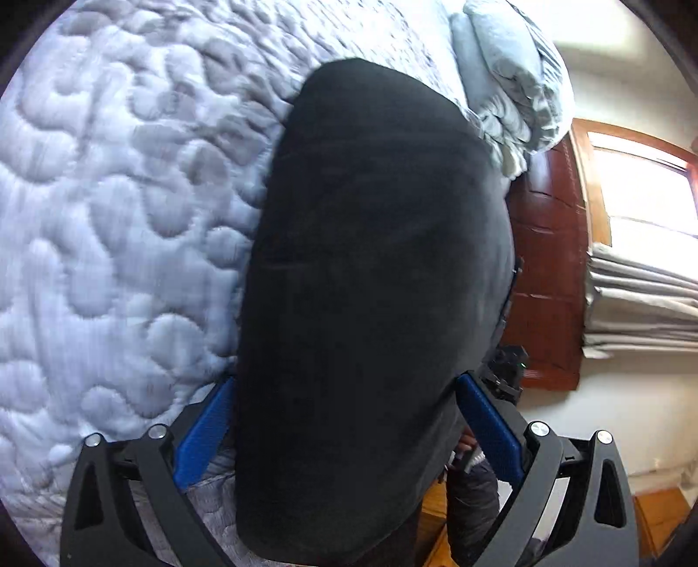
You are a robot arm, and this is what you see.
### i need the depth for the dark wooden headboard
114.4 cm

